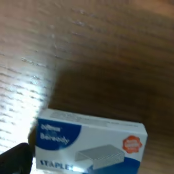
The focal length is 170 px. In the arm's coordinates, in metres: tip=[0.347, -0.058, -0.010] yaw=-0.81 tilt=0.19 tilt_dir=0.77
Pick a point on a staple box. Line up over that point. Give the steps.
Staple box: at (90, 149)
Spot straight below the gripper: (103, 156)
Error right in the image ≈ -0.005 m
Error up in the image ≈ 0.012 m
Image right, in the arm's axes = (cos(yaw), sin(yaw)) = (cos(-0.81), sin(-0.81)) = (0.689, -0.724)
Image up, in the arm's axes = (-sin(yaw), cos(yaw)) = (0.724, 0.689)
Move = error right × image right + error up × image up = -0.005 × (0.689, -0.724) + 0.012 × (0.724, 0.689) = (0.005, 0.012) m
Goal = tip + move = (0.347, -0.058) + (0.005, 0.012) = (0.352, -0.046) m
Length of the move = √(0.005² + 0.012²) = 0.013 m
Lined up to begin with (within 0.02 m)? 0.013 < 0.02, so yes
